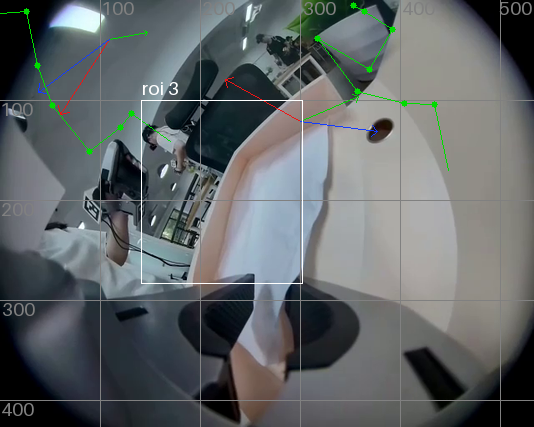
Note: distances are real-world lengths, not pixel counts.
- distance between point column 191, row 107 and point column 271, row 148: 56.4 cm
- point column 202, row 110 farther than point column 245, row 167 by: 21.5 cm
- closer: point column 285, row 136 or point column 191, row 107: Point column 285, row 136
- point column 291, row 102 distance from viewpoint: 12.0 cm
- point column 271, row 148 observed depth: 19.3 cm
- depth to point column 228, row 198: 20.5 cm
